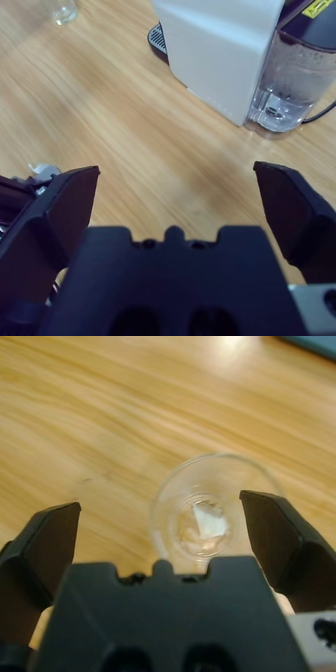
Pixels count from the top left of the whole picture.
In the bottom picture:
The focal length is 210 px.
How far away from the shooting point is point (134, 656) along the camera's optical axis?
3.9 centimetres

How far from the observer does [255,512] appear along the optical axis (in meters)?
0.108

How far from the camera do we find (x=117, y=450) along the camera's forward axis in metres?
0.215

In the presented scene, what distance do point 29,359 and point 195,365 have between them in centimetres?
19.3

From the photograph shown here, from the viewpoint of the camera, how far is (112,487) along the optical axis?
0.210 m

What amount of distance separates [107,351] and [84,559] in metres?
0.223

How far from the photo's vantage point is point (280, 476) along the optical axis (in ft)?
0.635

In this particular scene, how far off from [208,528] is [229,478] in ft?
0.168

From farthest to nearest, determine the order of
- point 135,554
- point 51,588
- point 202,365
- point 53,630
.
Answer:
point 202,365 > point 135,554 > point 51,588 > point 53,630

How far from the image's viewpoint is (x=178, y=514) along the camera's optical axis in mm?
199

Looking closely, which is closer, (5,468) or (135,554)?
(135,554)

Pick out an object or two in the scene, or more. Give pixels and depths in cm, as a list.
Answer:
- tumbler [212, 519]: 19.4 cm

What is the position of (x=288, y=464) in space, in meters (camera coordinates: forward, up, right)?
(0.194, 0.036, 0.109)

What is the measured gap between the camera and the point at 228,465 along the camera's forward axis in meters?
0.200

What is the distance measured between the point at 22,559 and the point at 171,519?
14.1 centimetres

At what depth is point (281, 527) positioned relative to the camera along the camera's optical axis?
8.6cm

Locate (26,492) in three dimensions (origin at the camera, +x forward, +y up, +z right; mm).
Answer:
(219, 12, -152)

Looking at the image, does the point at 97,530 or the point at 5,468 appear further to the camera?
the point at 5,468
